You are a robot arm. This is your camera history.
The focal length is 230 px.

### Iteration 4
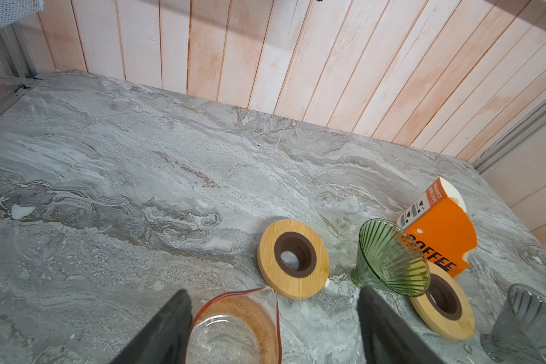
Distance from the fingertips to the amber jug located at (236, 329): 20.1 cm.

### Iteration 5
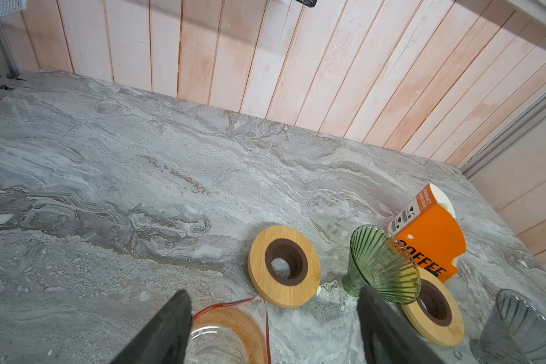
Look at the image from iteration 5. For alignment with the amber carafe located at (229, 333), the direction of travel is left.
